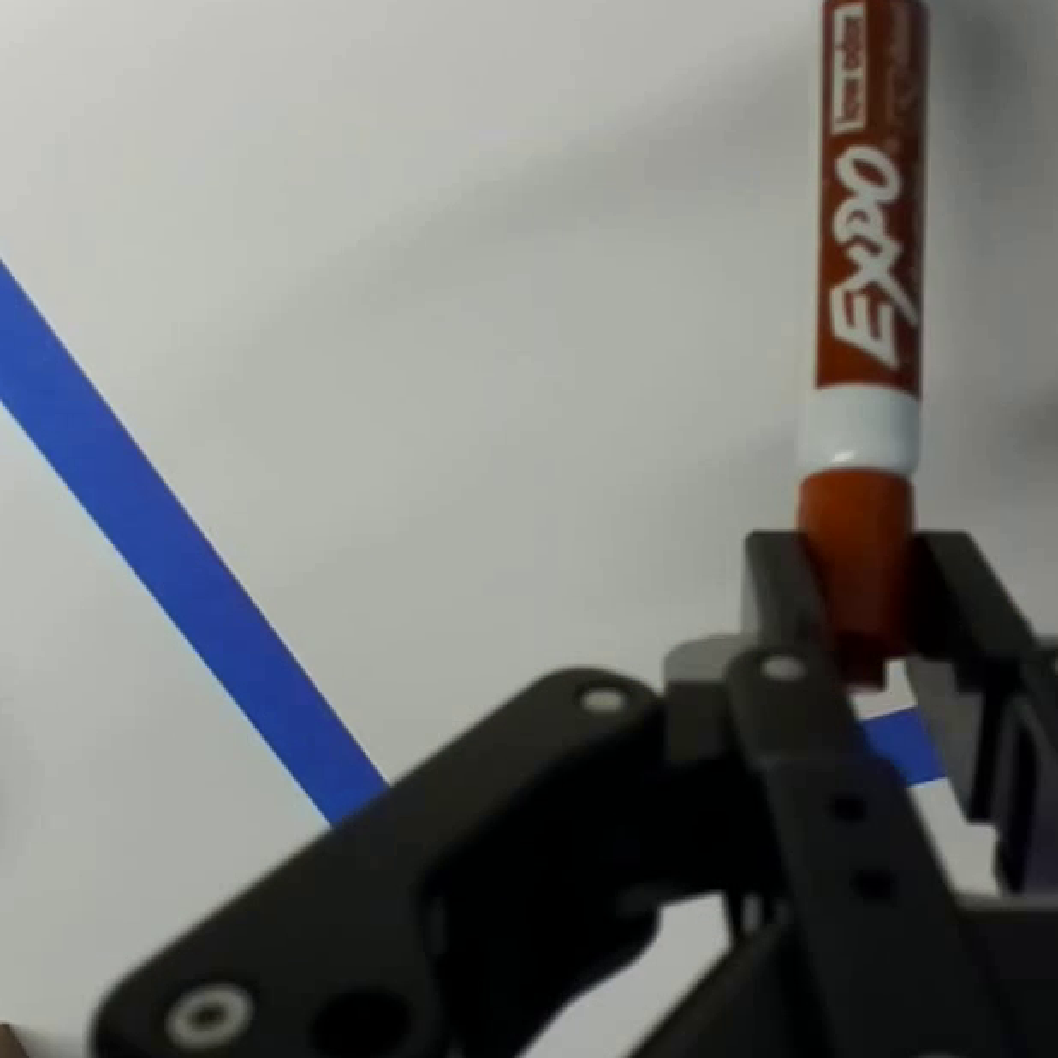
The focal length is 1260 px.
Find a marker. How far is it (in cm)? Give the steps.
Position in the image: (870, 106)
Edges: (817, 288), (920, 291)
Size in pixels = √((920 - 817)² + (291 - 288)²) = 103 px
Real size ≈ 1.4 cm
Depth = focal length × real size / size in pixels = 1260 × 1.4 / 103 = 17.1 cm
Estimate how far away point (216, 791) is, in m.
0.344
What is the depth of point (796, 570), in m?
0.154
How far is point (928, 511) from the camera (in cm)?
27.1
